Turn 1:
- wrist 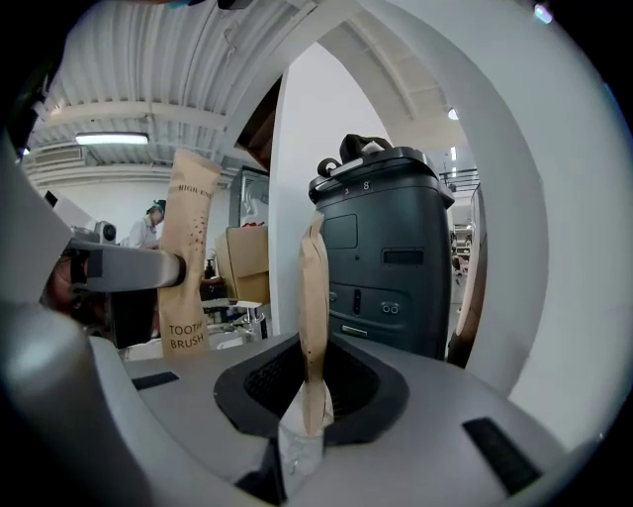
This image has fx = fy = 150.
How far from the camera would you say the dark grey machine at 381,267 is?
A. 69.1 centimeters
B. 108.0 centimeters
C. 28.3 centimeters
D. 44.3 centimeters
D
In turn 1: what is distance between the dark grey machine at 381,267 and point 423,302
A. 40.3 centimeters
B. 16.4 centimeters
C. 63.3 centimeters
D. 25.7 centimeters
B
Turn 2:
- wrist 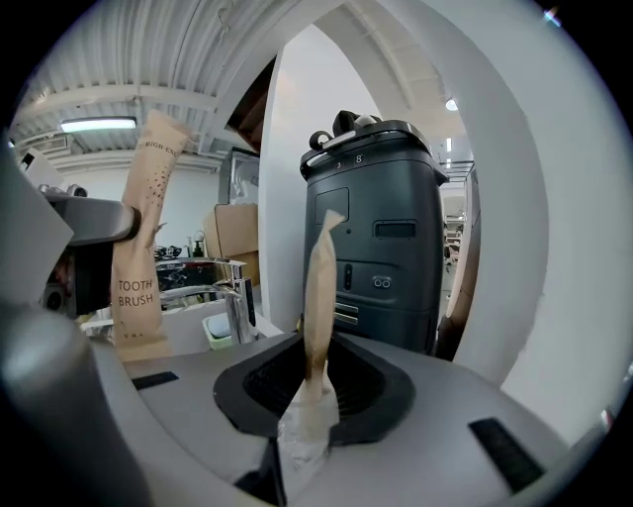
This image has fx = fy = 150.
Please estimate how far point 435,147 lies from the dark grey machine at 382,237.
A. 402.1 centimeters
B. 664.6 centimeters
B
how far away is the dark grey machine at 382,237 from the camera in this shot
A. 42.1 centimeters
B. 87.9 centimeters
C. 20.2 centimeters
A
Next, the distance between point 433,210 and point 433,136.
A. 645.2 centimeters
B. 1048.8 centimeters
A
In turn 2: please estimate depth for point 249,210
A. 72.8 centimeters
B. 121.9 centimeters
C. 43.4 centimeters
A
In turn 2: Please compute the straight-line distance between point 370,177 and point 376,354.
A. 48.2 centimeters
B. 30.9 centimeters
A
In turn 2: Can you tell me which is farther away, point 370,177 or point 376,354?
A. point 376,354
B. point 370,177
B
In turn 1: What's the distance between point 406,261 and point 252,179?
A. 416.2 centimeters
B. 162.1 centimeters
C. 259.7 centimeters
B
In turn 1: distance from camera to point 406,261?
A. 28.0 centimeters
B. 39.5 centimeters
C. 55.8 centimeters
B
